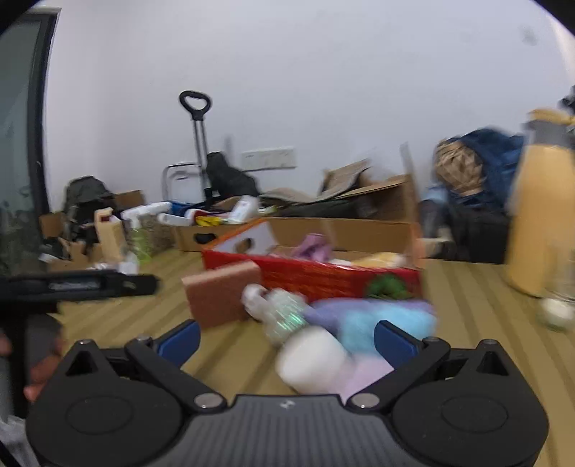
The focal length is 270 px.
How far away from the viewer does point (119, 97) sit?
1.238 metres

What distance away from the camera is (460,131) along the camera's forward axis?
0.791 m

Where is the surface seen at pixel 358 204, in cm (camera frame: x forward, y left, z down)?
(68.4, -18.7, -14.6)

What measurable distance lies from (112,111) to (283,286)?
1803 mm

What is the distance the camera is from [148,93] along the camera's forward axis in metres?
1.172

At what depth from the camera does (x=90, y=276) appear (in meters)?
0.158

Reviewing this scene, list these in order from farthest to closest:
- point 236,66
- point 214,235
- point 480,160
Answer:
point 236,66, point 480,160, point 214,235

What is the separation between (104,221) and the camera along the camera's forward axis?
577mm

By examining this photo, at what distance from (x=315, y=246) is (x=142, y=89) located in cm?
155.9

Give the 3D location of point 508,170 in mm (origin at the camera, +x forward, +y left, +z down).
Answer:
(615, -718, -291)

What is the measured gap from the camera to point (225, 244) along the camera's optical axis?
1.528ft

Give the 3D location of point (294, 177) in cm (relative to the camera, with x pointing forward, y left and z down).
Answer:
(111.1, -2.5, -34.9)

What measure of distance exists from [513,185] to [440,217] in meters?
0.431

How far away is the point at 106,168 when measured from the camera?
146.1 cm

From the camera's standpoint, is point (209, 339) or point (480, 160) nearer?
point (209, 339)

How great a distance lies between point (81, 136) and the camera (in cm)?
134.7

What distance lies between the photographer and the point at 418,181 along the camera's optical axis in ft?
3.054

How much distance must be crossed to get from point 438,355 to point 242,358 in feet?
0.789

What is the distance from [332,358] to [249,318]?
0.553ft

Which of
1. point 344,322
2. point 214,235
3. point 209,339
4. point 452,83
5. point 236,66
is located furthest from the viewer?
point 236,66

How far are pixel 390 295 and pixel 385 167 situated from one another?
2.390 feet

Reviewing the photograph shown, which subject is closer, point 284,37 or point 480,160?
point 480,160
